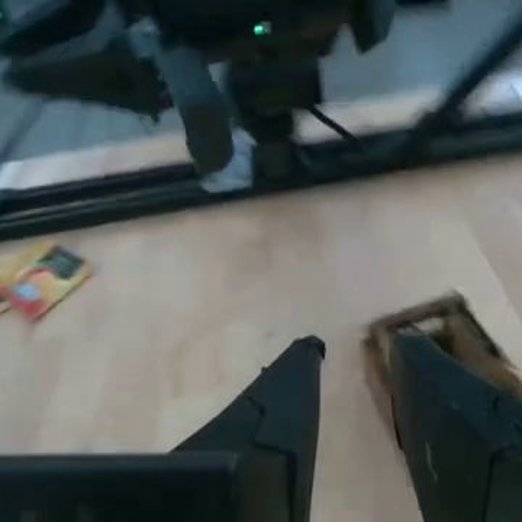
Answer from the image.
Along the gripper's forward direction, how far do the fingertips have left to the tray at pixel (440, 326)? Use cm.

about 16.8 cm

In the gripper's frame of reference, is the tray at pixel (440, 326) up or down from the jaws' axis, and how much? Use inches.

down: 3.2 in

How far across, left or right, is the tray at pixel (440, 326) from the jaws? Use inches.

right: 2.9 in

